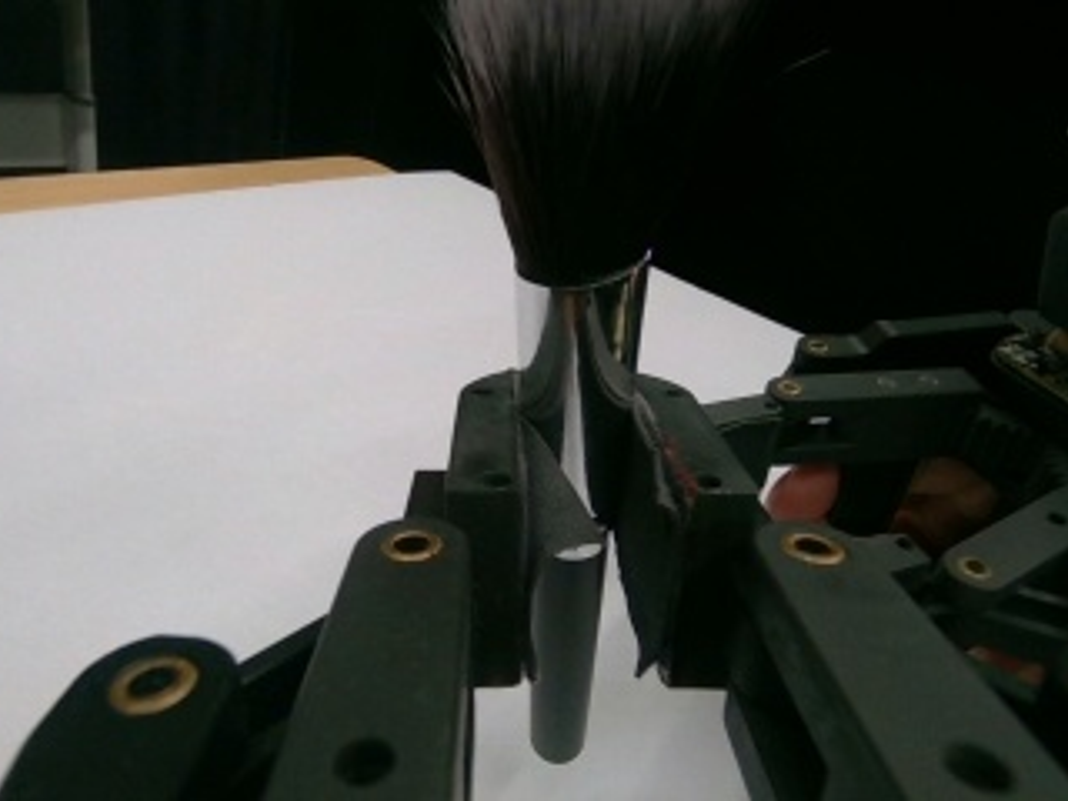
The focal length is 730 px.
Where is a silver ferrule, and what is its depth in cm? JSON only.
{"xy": [579, 325], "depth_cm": 8.7}
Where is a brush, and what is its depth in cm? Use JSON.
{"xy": [589, 75], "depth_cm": 7.0}
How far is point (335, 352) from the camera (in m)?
0.328
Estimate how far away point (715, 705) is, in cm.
21.4
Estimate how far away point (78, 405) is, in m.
0.254
